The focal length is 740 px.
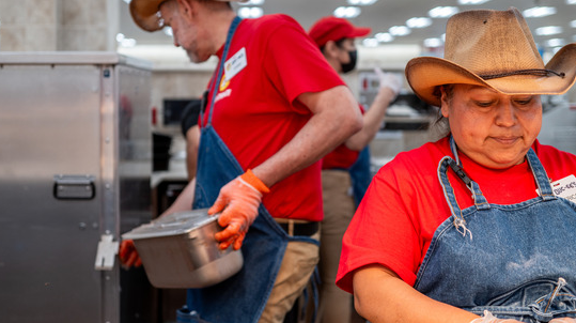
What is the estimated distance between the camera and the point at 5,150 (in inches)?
101

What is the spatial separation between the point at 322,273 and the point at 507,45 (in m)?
2.18

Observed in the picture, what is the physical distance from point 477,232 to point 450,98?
323 mm

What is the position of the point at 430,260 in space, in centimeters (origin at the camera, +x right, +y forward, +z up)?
(28, 147, -20)

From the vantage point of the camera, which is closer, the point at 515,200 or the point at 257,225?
the point at 515,200

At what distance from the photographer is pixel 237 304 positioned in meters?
2.18

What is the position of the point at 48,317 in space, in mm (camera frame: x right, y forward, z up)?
(-860, 2616, -559)

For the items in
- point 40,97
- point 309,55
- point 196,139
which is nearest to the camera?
point 309,55

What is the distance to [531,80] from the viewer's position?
148 cm

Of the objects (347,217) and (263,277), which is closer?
(263,277)

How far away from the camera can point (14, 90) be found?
256cm

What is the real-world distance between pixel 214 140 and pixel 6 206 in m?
0.88

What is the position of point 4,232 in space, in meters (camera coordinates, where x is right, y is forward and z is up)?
(-1.00, 2.58, -0.25)

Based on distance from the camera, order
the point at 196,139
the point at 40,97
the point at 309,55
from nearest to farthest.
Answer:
the point at 309,55, the point at 40,97, the point at 196,139

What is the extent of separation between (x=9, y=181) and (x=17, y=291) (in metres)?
0.40

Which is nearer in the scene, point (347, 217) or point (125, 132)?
point (125, 132)

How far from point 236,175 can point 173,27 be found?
59cm

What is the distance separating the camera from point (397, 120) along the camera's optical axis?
18.9ft

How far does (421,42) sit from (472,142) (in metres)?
23.2

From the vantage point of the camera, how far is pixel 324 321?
11.3ft

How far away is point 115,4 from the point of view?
3706 mm

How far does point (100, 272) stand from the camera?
2624mm

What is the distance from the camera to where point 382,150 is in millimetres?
5911
